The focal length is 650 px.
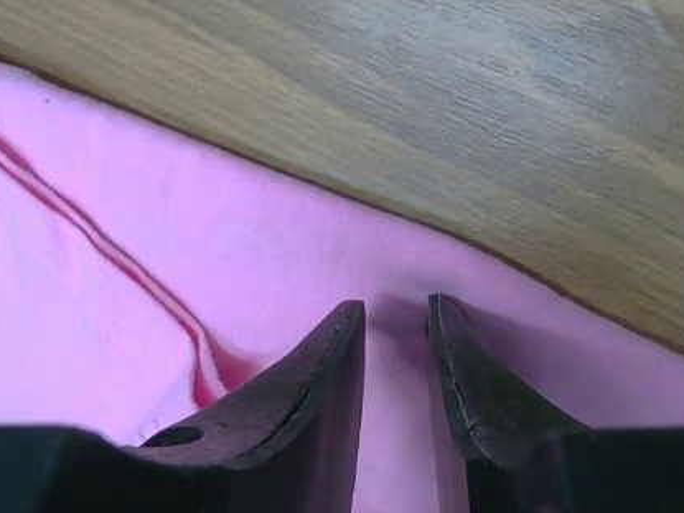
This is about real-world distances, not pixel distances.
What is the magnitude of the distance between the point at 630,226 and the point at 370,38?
7.3 cm

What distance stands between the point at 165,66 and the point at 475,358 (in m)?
0.124

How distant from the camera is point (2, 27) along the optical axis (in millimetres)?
209

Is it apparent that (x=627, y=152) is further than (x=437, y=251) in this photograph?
No

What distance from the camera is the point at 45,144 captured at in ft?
0.677

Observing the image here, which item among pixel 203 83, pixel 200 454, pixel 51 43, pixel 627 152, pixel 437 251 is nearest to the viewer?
pixel 200 454

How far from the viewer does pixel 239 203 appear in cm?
17.4

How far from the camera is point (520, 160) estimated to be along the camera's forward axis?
0.140 m

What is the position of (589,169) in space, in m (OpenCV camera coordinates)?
(0.052, -0.018, 0.133)

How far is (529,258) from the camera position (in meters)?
0.143

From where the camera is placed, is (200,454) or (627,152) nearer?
(200,454)

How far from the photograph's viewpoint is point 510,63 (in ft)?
0.448

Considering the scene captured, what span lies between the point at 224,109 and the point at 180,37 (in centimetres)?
2.4

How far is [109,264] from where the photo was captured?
0.670ft

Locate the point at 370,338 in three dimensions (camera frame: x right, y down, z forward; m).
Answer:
(0.007, 0.021, 0.167)

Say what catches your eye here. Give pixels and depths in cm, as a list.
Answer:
- pink cloth [53, 274]: 21.7 cm

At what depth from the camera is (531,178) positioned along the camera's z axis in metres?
0.139

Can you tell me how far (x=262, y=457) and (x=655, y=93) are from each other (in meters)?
0.104
